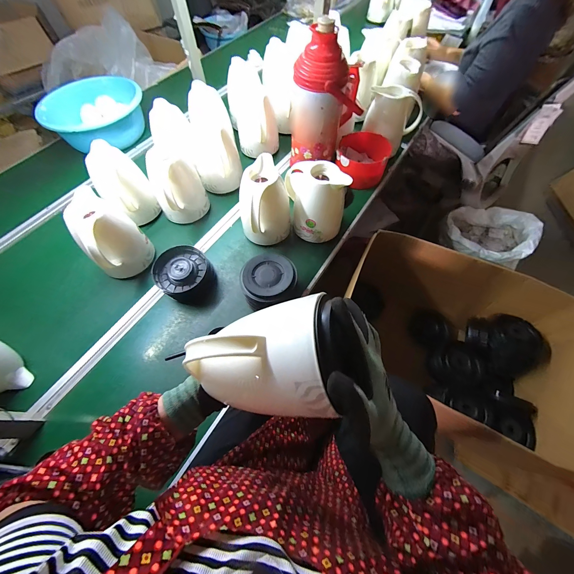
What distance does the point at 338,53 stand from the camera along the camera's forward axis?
0.651m

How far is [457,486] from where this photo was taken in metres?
0.266

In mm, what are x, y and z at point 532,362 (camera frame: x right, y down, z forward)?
(812, 251, 850)

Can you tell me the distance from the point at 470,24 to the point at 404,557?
2.209 metres

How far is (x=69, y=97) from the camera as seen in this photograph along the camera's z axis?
783 millimetres

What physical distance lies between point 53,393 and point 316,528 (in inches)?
22.88

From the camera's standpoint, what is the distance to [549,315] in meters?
0.811

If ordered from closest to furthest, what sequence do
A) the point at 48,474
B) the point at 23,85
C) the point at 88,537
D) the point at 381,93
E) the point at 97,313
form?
the point at 88,537 < the point at 48,474 < the point at 97,313 < the point at 381,93 < the point at 23,85

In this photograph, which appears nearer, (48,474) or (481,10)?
(48,474)

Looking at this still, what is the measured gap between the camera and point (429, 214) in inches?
63.42

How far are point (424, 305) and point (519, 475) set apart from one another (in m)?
0.569

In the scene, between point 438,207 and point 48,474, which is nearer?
point 48,474

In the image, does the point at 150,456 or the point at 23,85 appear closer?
the point at 150,456

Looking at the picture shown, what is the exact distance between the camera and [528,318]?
2.841 feet

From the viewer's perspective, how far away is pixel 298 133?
0.798 meters

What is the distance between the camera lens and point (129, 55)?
1.100m

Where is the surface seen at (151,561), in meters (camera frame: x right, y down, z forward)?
(-0.110, 0.222, 0.207)

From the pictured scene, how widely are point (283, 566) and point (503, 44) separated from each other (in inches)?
59.94

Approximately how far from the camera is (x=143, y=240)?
2.143 ft

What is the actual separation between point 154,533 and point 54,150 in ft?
3.224

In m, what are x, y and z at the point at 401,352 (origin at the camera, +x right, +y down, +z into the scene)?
(0.448, 0.255, 1.003)

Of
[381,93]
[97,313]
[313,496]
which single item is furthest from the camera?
[381,93]

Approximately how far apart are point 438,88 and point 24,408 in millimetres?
1658
